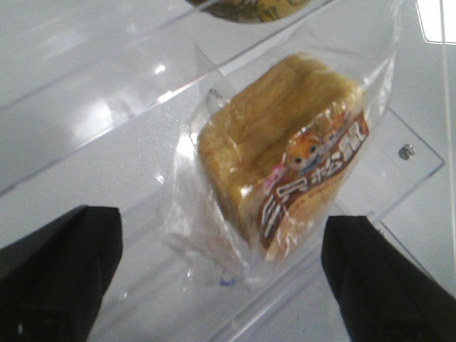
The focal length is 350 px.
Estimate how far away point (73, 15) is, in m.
0.39
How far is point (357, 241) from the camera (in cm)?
9.5
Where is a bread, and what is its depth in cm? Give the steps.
Pixel: (278, 132)
Edge pixels: (224, 215), (343, 76)
Span in pixels = sqrt((343 - 224)^2 + (215 - 76)^2) = 183 px
Actual span: about 6.9 cm
Distance from the camera = focal length * actual span / span in pixels = 350 * 6.9 / 183 = 13.2 cm
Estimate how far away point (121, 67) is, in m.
0.36
